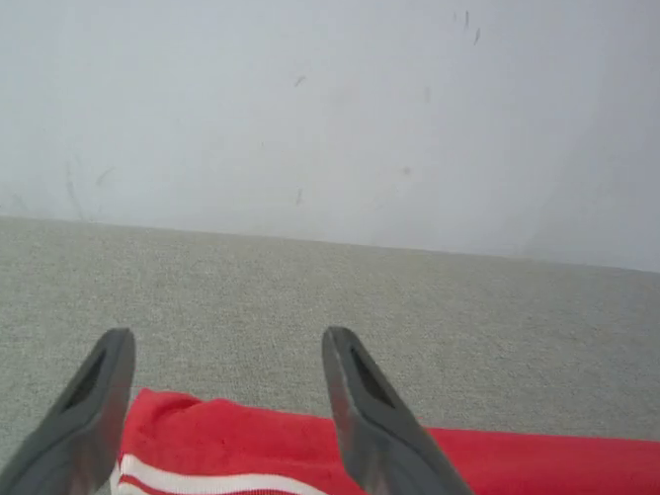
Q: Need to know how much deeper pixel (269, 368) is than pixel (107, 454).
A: 19.6 centimetres
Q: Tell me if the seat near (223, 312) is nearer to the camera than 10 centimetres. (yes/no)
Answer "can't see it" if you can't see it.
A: can't see it
